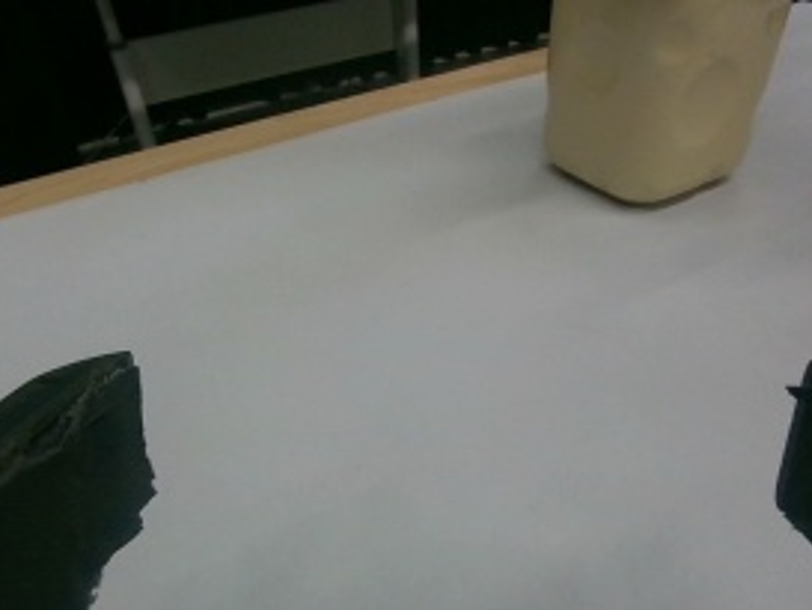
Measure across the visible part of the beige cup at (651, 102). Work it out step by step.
True size ≈ 9.7 cm
Opposite edges: (548, 102), (759, 102)
Apparent size = 759 − 548 = 211 px
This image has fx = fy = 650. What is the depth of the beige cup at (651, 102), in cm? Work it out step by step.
Depth = focal length × true size ÷ apparent size = 650 × 9.7 ÷ 211 = 29.9 cm
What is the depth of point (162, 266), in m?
0.300
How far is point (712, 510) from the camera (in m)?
0.186
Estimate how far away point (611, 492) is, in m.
0.192
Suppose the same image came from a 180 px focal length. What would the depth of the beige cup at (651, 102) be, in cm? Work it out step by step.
Depth = focal length × true size ÷ apparent size = 180 × 9.7 ÷ 211 = 8.3 cm
